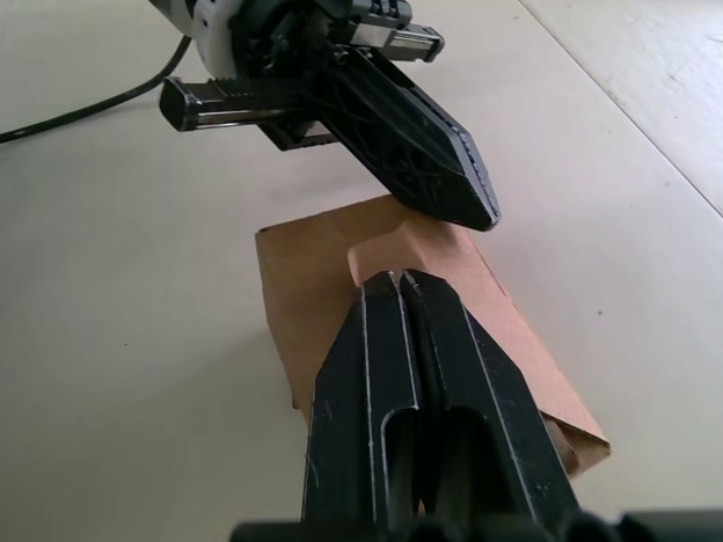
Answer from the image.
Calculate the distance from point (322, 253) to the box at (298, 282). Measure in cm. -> approx 1.1 cm
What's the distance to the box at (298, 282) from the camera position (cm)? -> 12.4 cm or so.
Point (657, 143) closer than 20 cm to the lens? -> no
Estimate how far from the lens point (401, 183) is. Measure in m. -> 0.143 m.
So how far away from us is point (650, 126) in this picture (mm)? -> Around 252 mm.
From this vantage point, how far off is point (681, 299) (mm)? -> Point (681, 299) sits about 193 mm away.
